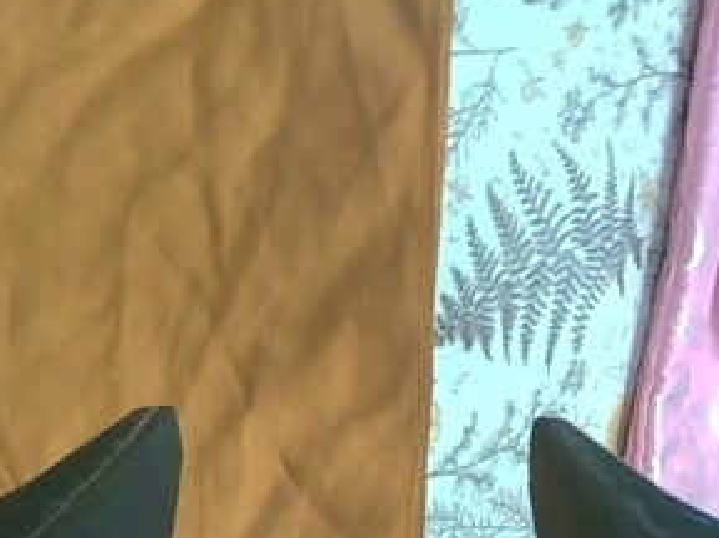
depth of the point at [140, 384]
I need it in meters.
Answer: ~0.289 meters.
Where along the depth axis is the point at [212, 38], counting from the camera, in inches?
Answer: ~11.7 inches.
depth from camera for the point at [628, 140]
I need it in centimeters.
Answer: ~46.5 centimeters.
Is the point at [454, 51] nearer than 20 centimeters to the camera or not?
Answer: Nope.
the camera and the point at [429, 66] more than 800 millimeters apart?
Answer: Nope.
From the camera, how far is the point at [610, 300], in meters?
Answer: ~0.466 meters.
